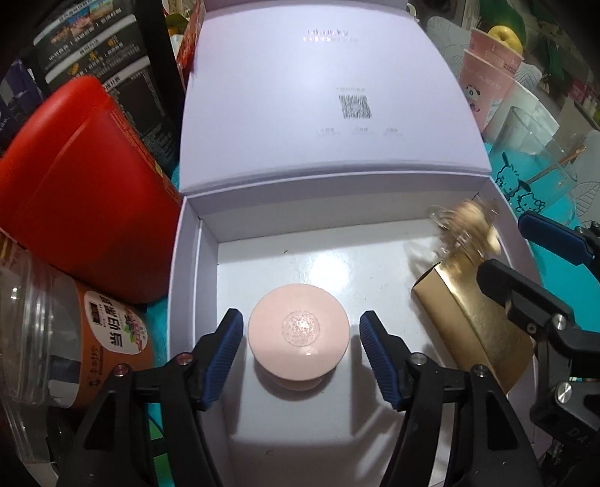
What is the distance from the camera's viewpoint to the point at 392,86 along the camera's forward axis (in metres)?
0.12

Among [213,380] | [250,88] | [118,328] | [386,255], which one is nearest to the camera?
[213,380]

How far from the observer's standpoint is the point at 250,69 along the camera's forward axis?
0.12 metres

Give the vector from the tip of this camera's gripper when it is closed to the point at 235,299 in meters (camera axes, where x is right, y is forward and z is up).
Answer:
(-0.041, 0.016, 0.004)

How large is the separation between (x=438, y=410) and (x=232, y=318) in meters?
0.09

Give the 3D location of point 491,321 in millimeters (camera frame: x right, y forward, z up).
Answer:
(111, 94, -39)

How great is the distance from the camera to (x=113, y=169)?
0.08 meters

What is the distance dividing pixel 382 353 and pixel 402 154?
11.0cm

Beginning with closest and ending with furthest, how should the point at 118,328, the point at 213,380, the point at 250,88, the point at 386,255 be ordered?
the point at 213,380, the point at 118,328, the point at 250,88, the point at 386,255

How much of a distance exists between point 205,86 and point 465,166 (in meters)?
0.19

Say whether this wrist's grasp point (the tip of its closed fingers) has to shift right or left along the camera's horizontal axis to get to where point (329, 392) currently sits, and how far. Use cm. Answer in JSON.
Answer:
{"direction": "right", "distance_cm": 1.9}

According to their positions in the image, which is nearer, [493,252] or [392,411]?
[493,252]

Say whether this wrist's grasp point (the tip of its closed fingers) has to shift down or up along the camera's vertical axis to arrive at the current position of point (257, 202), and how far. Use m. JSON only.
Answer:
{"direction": "up", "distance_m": 0.065}

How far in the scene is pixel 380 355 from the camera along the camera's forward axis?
0.270 ft

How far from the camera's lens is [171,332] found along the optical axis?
0.09 metres

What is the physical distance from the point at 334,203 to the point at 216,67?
0.13 metres

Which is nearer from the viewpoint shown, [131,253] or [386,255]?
[131,253]

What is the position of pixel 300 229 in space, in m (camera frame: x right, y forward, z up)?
(0.001, 0.163, 0.017)

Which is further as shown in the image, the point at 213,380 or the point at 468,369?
the point at 468,369

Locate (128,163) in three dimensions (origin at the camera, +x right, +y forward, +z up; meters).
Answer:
(-0.089, 0.090, 0.047)

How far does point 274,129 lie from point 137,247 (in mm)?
105

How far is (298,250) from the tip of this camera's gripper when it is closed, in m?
0.05

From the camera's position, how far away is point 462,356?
4.24 inches

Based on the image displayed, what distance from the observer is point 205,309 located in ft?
0.41

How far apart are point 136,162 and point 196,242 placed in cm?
6.1

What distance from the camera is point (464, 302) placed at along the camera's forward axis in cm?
10.2

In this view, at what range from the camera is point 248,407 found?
116 millimetres
